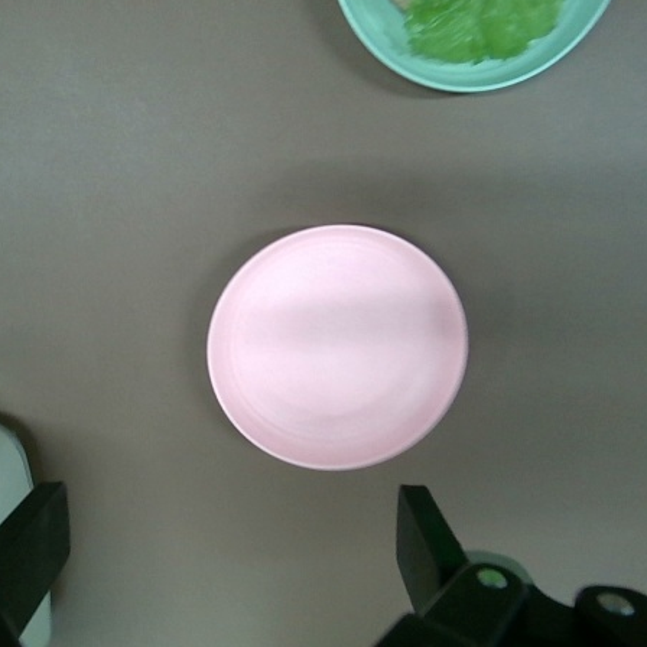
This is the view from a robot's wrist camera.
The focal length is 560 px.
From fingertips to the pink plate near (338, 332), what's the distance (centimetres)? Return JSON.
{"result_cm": 29.6}

